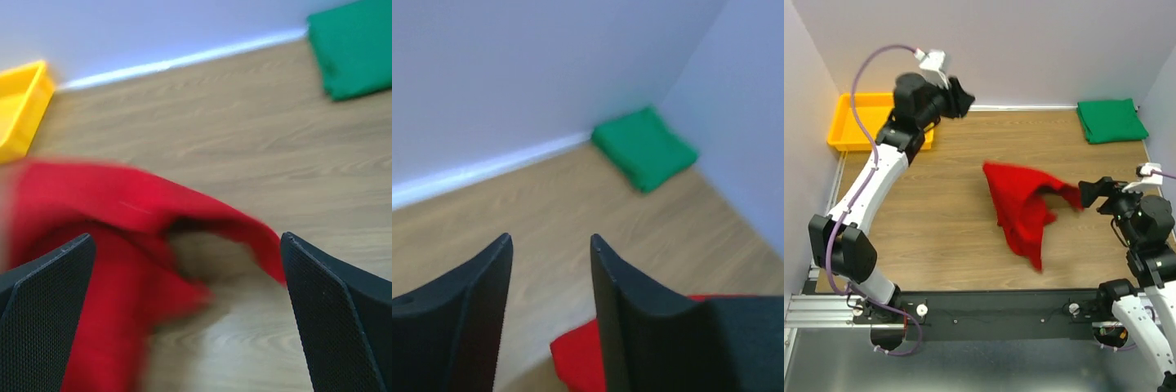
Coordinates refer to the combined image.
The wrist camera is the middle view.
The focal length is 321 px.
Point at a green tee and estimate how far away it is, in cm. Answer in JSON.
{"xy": [644, 149], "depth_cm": 74.3}
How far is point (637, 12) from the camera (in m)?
0.54
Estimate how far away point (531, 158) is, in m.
0.67
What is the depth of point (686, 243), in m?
0.66
